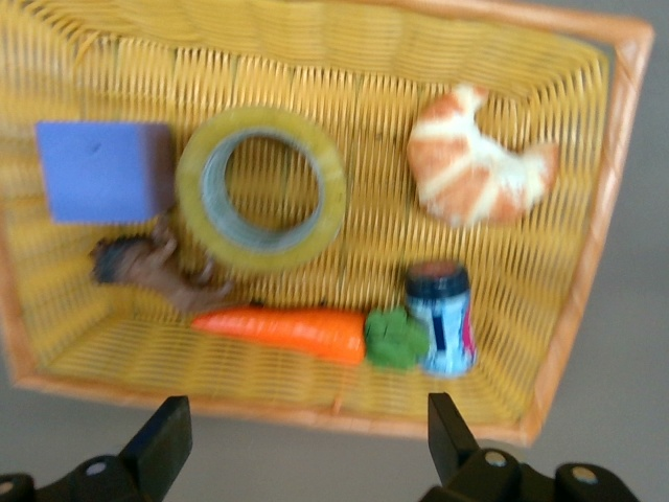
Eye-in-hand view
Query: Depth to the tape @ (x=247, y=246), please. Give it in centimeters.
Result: The tape @ (x=247, y=246) sits about 28.4 cm away.
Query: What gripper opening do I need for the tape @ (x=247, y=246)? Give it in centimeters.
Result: It measures about 11.2 cm.
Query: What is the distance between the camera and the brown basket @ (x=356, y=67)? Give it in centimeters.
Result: The depth is 27.8 cm.
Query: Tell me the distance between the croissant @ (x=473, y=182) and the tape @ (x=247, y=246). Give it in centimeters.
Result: ~15.8 cm
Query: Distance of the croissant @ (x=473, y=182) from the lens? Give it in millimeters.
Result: Its depth is about 260 mm.
